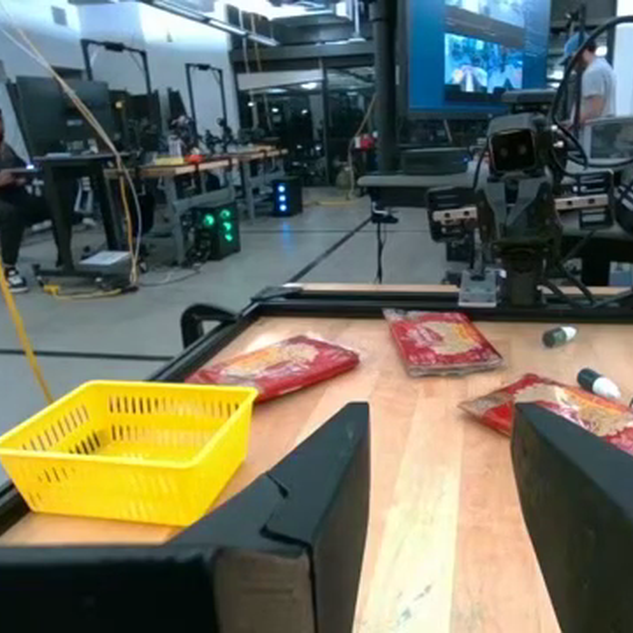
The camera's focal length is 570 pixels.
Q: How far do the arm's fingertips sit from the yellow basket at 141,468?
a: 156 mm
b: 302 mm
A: b
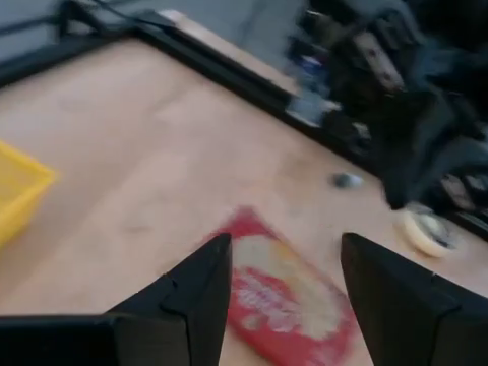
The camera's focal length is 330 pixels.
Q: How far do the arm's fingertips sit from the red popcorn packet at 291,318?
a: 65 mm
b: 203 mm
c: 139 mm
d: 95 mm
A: b
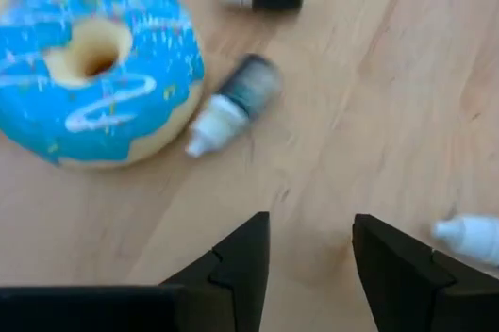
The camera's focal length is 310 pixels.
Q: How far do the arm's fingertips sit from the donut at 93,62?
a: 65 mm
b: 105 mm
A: b
